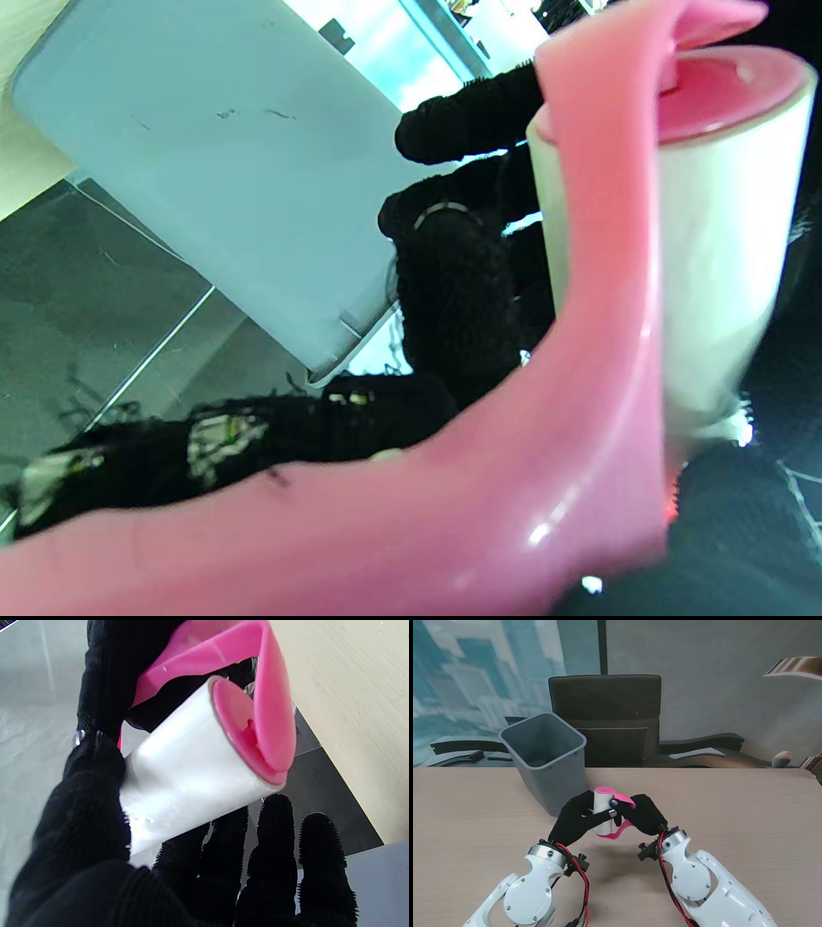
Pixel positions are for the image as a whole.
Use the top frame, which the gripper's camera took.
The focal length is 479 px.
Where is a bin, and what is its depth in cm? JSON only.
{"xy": [220, 175], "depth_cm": 28.5}
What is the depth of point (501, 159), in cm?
15.5
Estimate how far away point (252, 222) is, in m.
0.29
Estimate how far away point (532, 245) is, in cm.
15.4
